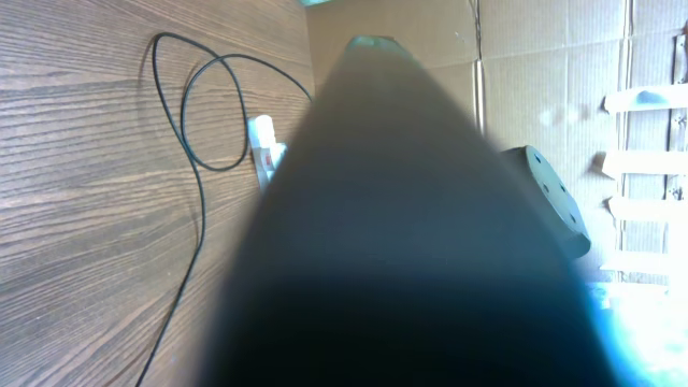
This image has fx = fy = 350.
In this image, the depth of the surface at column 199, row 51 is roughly 558 millimetres.
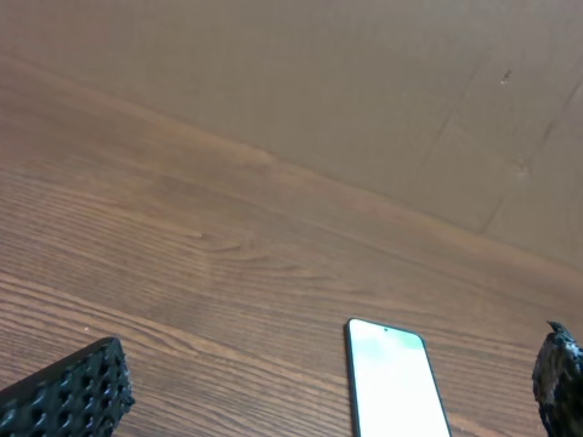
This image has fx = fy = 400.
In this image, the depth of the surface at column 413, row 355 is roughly 339 millimetres.
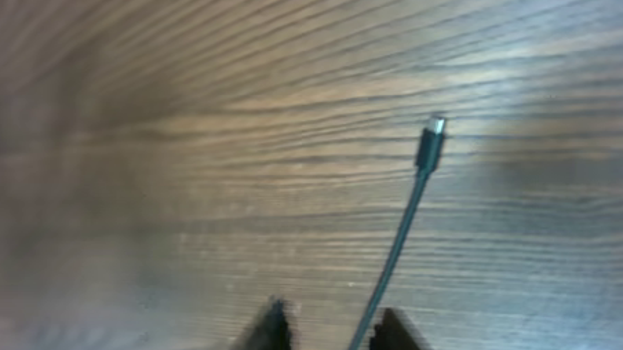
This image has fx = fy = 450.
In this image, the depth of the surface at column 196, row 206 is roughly 310 millimetres.
